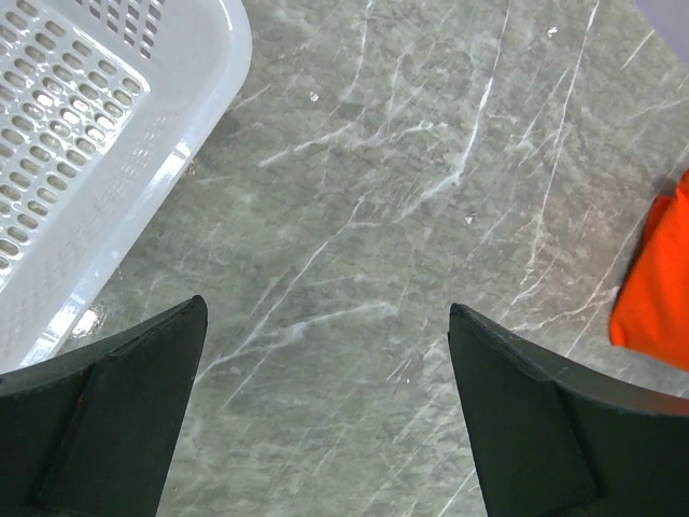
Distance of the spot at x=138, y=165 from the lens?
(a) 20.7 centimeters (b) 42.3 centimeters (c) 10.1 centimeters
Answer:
(a)
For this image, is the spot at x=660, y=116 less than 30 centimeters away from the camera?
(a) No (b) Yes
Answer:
(a)
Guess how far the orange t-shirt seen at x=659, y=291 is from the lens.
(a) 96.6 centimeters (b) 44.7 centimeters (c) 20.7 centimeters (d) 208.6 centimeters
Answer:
(b)
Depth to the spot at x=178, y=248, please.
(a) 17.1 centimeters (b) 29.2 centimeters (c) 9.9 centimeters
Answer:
(b)
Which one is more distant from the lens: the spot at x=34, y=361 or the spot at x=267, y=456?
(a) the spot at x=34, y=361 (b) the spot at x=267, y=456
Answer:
(b)
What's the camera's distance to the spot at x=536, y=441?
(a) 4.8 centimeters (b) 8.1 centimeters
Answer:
(b)
